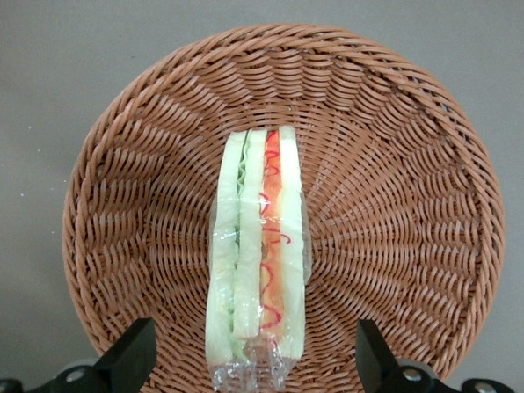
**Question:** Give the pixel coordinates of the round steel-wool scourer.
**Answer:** I can't see the round steel-wool scourer here.

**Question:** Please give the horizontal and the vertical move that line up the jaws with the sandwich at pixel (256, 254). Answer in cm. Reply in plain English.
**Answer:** It needs 0.2 cm left and 2.9 cm up.

